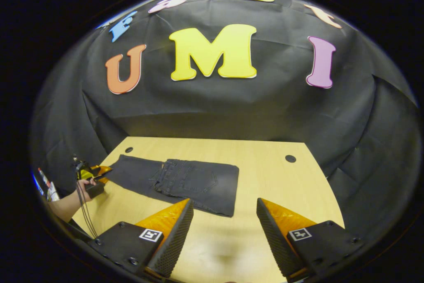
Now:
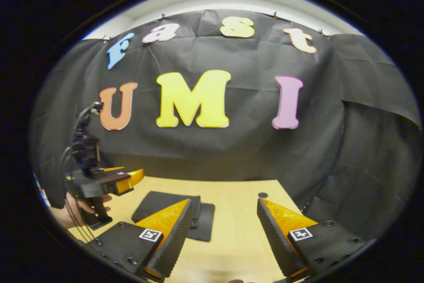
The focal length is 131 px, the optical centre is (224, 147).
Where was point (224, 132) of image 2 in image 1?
[251, 84]
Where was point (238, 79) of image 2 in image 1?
[265, 33]
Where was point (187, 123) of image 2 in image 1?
[207, 74]
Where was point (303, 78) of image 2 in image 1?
[334, 44]
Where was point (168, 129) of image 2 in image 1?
[185, 82]
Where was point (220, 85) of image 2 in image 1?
[244, 36]
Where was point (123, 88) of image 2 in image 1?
[131, 52]
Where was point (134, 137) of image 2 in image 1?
[146, 96]
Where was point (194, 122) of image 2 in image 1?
[215, 72]
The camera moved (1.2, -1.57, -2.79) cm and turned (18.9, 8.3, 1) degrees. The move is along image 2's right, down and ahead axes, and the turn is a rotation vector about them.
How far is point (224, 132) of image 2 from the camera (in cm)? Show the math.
Match in image 1: (251, 84)
Lens distortion: too large to triangulate
Estimated depth ≈ 24.4 cm
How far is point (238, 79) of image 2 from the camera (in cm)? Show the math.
Match in image 1: (265, 33)
Lens distortion: too large to triangulate
Estimated depth ≈ 21.6 cm
